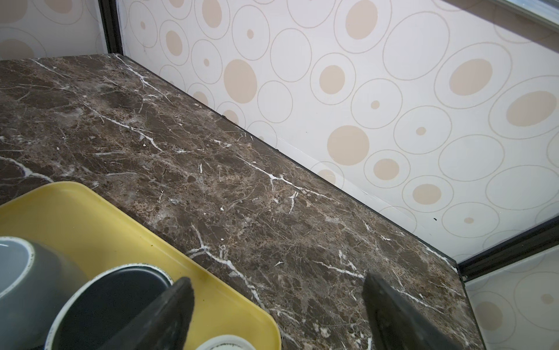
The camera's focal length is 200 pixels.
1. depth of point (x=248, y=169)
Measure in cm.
The depth is 46.0 centimetres.
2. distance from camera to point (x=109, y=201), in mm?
Looks like 301 millimetres.
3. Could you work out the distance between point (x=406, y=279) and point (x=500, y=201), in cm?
27.0 centimetres or so.
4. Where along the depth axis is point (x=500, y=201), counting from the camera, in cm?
Somewhere near 43.0 centimetres.
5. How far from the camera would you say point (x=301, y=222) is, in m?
About 0.408 metres.
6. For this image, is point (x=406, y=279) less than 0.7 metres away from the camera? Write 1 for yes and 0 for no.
1
